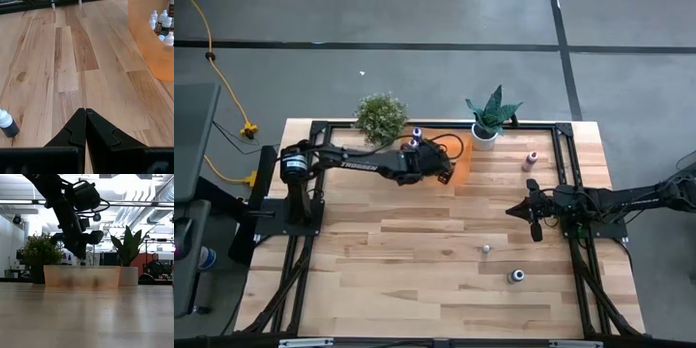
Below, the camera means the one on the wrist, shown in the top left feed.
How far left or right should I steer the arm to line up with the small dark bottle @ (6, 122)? 8.9 cm to the left.
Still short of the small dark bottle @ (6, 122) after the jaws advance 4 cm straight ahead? Yes.
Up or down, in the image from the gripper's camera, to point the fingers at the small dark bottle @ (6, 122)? Down.
